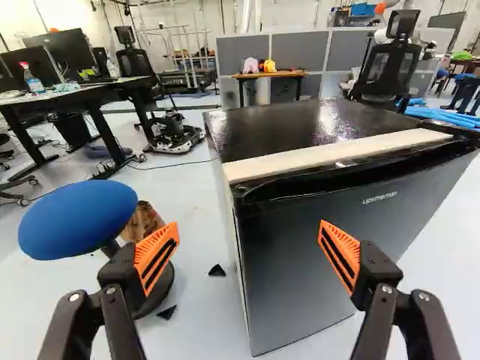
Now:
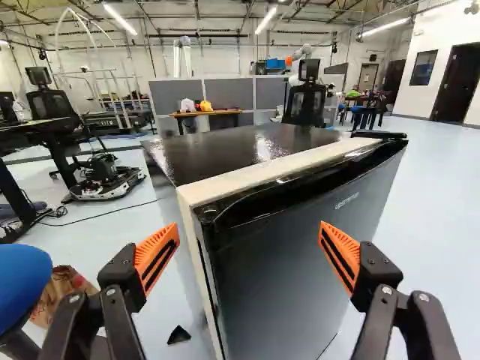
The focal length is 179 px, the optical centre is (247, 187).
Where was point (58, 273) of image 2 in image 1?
[140, 205]
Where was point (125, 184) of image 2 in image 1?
[189, 142]
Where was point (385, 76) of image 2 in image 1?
out of view
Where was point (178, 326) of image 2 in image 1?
[217, 264]
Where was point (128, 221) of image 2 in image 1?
[189, 175]
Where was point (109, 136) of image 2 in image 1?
[179, 94]
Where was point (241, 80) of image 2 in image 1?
[314, 34]
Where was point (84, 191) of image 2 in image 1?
[159, 144]
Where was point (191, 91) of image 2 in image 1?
[257, 48]
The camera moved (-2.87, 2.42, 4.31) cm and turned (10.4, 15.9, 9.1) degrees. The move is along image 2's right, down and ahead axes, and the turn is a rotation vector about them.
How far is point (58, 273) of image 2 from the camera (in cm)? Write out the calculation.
Same point in image 1: (140, 205)
Lens distortion: too large to triangulate
Depth ≈ 66.9 cm
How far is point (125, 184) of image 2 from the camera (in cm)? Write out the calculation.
Same point in image 1: (189, 142)
Lens distortion: small
Without the rotation = (189, 142) rotated by (-10.4, -15.9, -9.1) degrees = (125, 186)
Disparity in y = 186 - 184 = 2 px, too small to triangulate
Depth ≈ 186.6 cm
